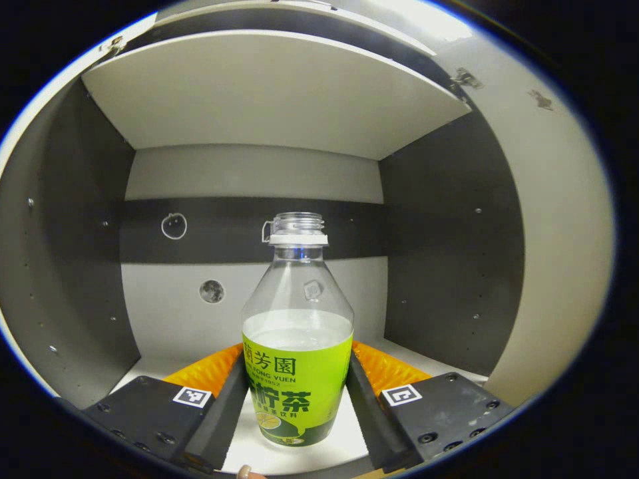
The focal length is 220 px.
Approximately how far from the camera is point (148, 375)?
0.19 meters

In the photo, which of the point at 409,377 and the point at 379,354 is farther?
the point at 379,354

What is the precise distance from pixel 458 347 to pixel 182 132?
22.59 inches

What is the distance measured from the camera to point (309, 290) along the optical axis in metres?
0.10

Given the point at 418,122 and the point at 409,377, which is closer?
the point at 409,377

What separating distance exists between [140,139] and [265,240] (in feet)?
1.00

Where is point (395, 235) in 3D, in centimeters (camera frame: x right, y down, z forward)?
(15.0, -0.8, 39.9)

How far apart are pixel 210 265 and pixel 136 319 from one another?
7.26 inches

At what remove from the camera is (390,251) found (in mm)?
413

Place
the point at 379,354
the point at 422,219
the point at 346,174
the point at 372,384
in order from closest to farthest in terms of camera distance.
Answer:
the point at 372,384, the point at 379,354, the point at 422,219, the point at 346,174

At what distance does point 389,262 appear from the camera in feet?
1.36

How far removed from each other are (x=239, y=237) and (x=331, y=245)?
155mm

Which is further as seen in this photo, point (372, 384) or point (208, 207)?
point (208, 207)

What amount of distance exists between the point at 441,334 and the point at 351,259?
22.5cm

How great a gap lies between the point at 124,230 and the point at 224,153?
22.9 centimetres

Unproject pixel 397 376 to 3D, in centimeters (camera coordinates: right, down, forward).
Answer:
(4.3, 8.0, 8.5)

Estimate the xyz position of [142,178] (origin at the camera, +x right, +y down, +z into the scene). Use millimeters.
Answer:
(-295, -122, 254)

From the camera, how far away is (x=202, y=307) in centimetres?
28.2

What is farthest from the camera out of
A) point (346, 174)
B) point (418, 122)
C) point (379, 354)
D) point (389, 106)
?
point (346, 174)

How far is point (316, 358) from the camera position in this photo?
0.08 metres

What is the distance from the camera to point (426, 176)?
0.32m

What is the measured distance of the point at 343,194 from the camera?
390 millimetres

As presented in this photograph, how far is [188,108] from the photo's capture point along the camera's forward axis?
0.19 metres
